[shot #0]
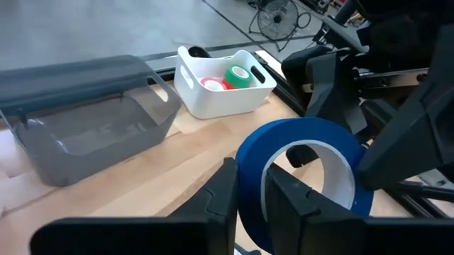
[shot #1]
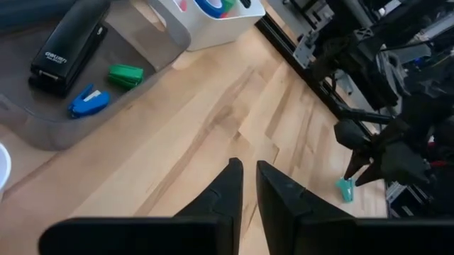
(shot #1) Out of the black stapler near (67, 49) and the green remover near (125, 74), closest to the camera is the black stapler.
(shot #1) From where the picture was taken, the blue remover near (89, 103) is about 9.9 inches away.
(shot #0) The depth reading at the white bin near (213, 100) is 18.2 inches.
